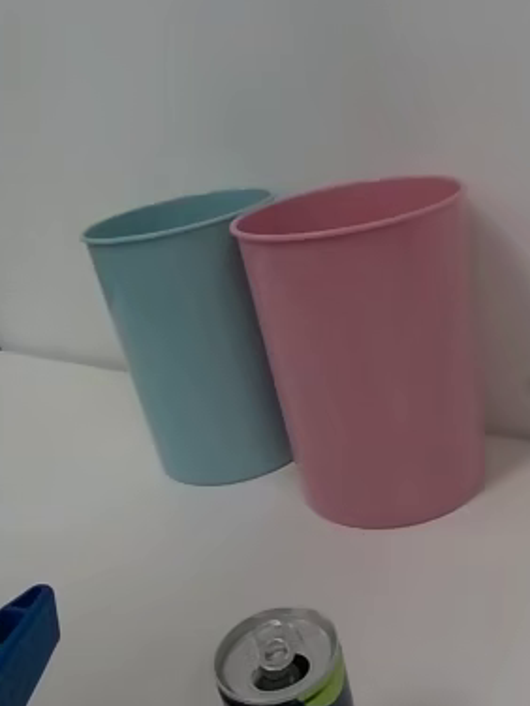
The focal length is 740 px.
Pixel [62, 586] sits 0.548m from the camera.
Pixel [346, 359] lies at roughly 0.482m from the camera.
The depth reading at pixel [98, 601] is 0.521m.
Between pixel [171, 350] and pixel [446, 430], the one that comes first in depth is pixel [446, 430].
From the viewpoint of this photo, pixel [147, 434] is 0.762m away.
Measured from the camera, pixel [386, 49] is 0.549m away.
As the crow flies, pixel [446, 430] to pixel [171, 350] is 0.225m.
